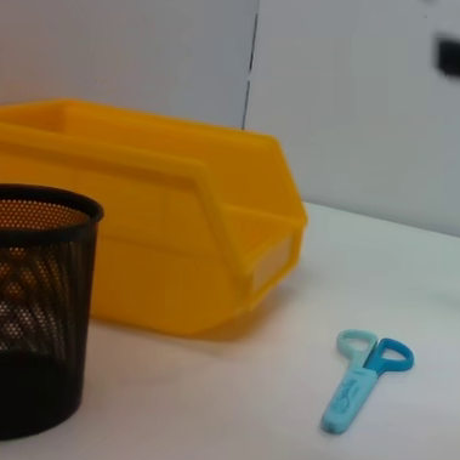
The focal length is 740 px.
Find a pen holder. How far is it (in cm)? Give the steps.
Pixel: (10, 333)
Edge pixels: (32, 186), (32, 435)
Size in the image = 435 - 186 = 249 px
Real size ≈ 12.8 cm
Distance from the camera = focal length · real size / size in the image = 740 · 12.8 / 249 = 38.0 cm
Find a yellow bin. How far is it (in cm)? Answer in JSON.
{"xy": [143, 234], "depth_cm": 46.7}
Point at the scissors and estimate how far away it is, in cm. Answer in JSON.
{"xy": [362, 378], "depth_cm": 45.0}
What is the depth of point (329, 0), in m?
0.856
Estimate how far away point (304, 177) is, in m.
0.902
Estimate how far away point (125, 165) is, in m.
0.455
